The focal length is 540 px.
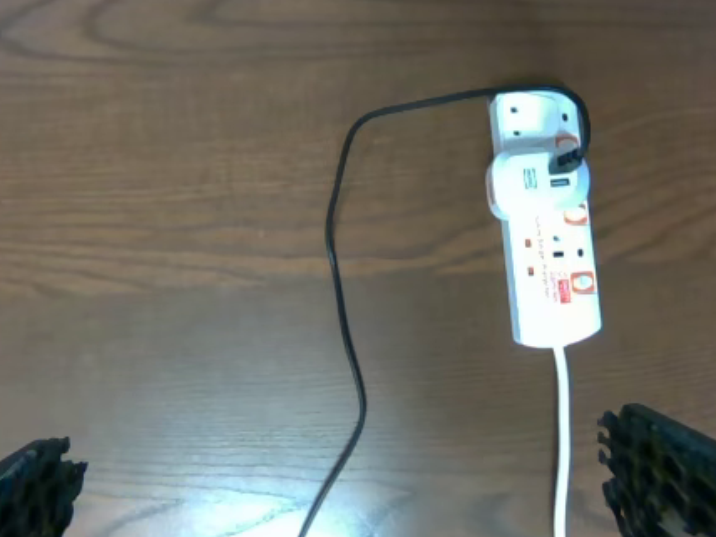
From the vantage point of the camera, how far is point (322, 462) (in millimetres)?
450

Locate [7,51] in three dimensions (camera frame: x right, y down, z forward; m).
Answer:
(-0.322, -0.200, 0.472)

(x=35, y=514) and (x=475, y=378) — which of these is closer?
(x=35, y=514)

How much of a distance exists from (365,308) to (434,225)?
91 mm

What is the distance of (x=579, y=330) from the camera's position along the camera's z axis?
1.419 ft

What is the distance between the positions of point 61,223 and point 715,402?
568 mm

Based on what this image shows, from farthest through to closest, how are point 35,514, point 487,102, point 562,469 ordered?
point 487,102
point 562,469
point 35,514

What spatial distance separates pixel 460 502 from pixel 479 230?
0.224m

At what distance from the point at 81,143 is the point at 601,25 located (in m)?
0.463

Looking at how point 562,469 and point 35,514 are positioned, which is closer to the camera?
point 35,514

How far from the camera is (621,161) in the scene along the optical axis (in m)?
0.470

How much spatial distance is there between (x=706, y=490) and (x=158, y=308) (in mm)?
443

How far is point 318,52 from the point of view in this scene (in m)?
0.473

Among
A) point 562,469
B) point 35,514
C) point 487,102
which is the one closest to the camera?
point 35,514

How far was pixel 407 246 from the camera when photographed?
46.2 cm

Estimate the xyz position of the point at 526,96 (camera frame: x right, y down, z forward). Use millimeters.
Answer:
(133, -137, 442)

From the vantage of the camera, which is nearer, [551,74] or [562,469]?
[562,469]

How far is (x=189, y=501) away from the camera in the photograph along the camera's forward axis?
17.62 inches

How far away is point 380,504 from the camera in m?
0.448

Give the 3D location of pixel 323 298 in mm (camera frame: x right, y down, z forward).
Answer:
(-30, 25, 459)

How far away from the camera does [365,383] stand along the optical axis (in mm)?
454

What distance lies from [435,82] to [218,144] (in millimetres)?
195

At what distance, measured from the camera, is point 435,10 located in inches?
18.74
